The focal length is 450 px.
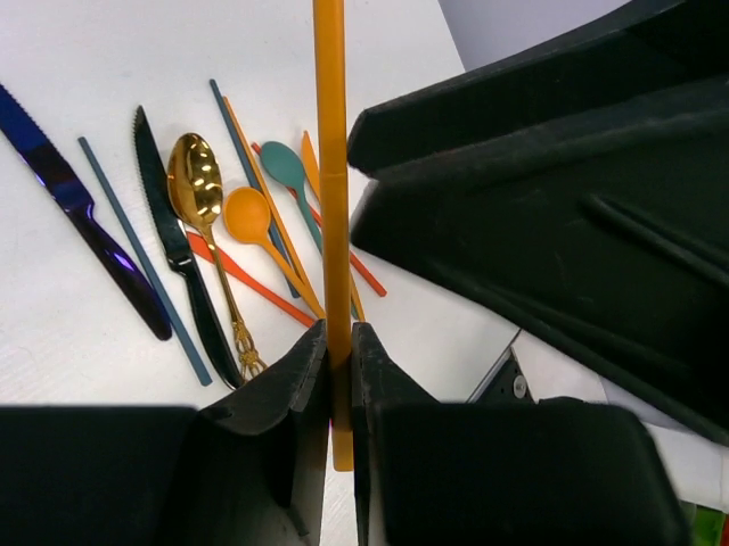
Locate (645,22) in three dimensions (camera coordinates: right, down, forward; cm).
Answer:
(5.6, -5.1, 8.6)

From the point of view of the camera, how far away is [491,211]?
65 mm

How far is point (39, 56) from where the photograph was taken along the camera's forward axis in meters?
0.273

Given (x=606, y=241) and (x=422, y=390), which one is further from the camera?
(x=422, y=390)

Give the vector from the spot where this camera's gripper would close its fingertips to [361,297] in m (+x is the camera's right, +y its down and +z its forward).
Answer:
(0.007, 0.000, 0.277)

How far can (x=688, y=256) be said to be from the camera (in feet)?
0.226

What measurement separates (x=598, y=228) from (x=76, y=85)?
0.332 m

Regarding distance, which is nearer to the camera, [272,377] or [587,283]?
[587,283]

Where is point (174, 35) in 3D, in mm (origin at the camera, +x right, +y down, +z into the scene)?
(-139, -183, 330)

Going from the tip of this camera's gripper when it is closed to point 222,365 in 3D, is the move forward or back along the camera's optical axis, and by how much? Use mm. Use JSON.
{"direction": "forward", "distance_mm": 179}

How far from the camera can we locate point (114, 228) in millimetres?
292

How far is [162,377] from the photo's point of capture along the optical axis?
304 millimetres

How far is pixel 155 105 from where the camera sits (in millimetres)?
317

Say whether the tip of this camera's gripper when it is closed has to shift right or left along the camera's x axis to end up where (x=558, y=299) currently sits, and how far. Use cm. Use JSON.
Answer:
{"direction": "right", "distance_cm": 3.9}

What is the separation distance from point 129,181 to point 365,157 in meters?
0.259

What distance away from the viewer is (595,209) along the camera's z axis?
0.210 ft

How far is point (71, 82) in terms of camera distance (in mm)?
283

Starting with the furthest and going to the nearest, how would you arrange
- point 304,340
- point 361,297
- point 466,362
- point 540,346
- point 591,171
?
point 540,346 → point 466,362 → point 361,297 → point 304,340 → point 591,171

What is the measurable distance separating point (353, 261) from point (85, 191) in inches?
8.74

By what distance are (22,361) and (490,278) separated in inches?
11.36

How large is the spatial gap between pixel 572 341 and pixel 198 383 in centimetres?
29.6

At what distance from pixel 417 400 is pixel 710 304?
2.08 inches

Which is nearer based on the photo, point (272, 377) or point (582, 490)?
point (582, 490)

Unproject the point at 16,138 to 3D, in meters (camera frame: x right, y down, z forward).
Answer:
(-0.204, -0.084, 0.261)

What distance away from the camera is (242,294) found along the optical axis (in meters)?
0.348

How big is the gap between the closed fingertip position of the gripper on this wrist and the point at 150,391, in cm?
21.0

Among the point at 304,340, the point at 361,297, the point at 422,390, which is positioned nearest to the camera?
the point at 422,390
